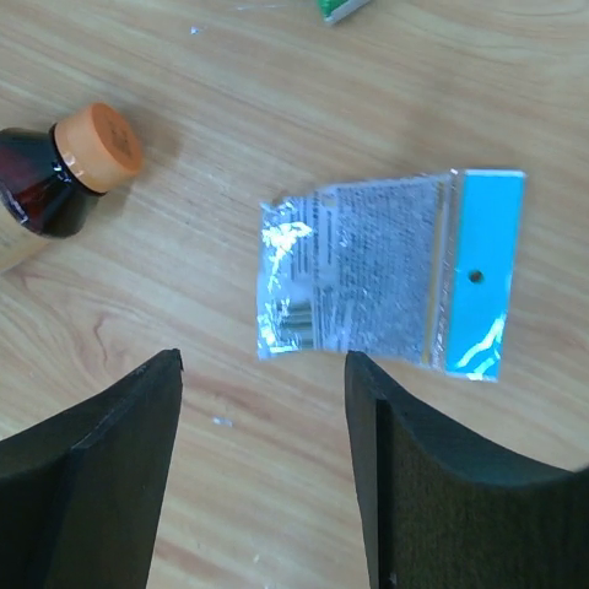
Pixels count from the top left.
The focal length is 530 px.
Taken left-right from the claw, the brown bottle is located 8.8 centimetres to the left.
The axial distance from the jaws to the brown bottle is 5.9 centimetres.
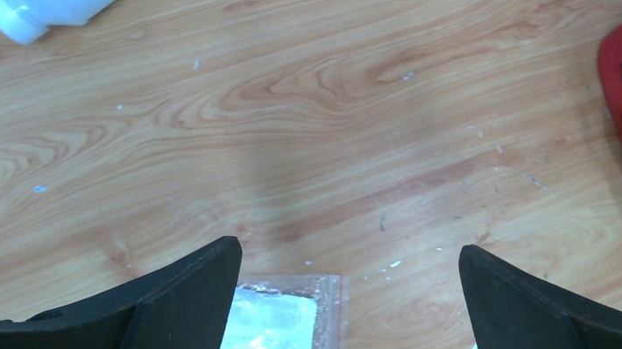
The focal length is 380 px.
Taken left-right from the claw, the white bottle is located 21.0 centimetres to the left.
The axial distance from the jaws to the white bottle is 16.5 centimetres.
